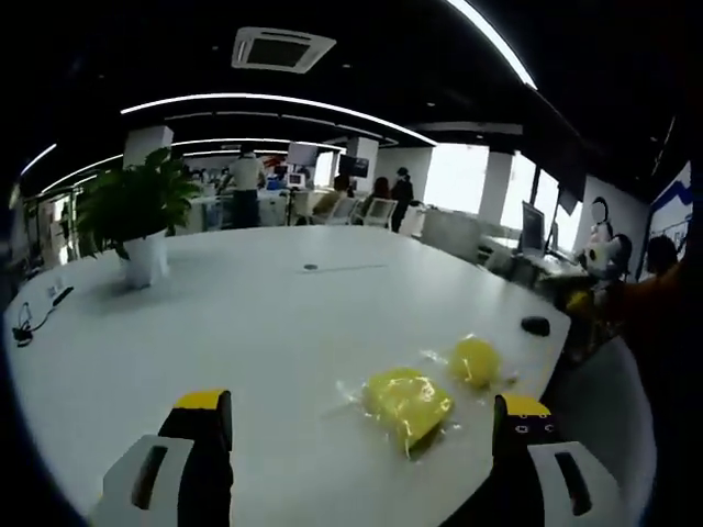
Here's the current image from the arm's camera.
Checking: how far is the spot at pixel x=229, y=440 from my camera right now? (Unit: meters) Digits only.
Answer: 0.071
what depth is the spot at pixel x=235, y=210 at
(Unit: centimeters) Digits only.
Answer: 233.5
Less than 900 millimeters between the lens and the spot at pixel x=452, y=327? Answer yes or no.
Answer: yes
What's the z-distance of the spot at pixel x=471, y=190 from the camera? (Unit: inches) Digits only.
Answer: 178.7
